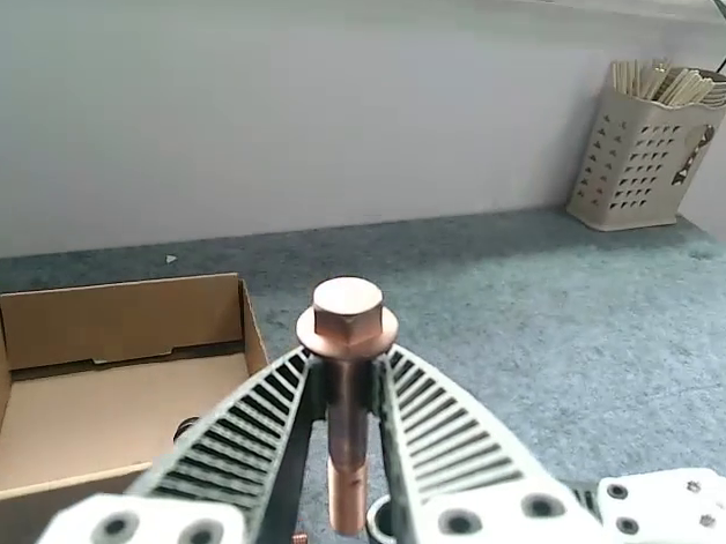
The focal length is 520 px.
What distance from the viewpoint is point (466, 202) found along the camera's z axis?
0.62 meters

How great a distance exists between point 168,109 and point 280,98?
0.10 meters

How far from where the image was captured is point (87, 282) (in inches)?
17.04

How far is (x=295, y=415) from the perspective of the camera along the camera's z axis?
0.316 ft

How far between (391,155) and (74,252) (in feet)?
1.03

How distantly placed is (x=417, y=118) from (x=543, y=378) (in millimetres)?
285

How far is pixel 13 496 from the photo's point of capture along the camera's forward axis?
220 millimetres

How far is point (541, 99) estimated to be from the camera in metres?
0.58

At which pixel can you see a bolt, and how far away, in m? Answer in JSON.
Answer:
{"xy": [348, 323], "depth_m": 0.107}

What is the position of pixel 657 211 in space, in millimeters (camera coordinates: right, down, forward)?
(373, -76, 665)

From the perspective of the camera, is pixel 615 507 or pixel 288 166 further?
pixel 288 166

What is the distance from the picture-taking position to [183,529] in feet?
0.22

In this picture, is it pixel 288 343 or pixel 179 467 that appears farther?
pixel 288 343

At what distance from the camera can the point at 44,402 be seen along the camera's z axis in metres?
0.32

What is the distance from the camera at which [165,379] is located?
0.35 m

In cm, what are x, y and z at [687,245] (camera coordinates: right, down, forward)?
(39.4, -3.2, 63.7)

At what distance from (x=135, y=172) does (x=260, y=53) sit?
5.84 inches

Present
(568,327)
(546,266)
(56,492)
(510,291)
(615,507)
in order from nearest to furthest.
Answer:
(615,507)
(56,492)
(568,327)
(510,291)
(546,266)
